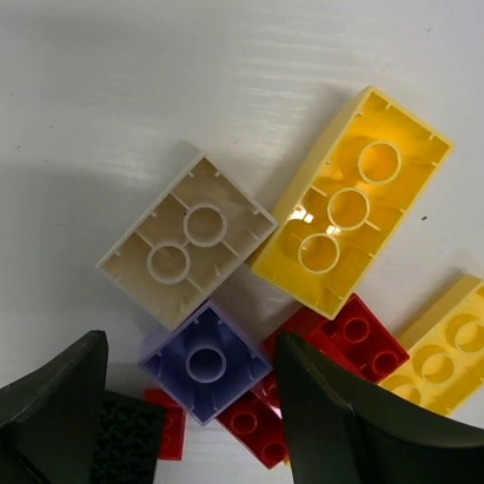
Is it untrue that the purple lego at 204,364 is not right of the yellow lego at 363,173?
no
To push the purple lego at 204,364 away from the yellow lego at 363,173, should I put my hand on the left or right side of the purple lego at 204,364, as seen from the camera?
right
